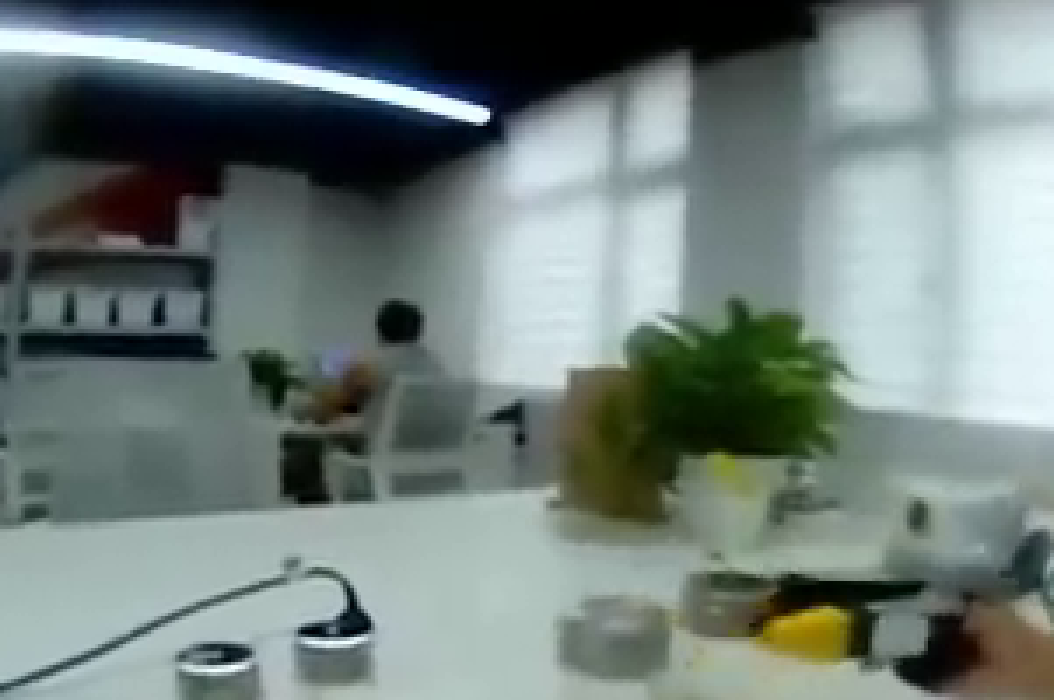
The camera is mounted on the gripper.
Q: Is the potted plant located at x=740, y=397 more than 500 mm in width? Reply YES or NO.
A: NO
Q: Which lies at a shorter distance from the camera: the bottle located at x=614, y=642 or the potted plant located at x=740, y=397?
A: the bottle
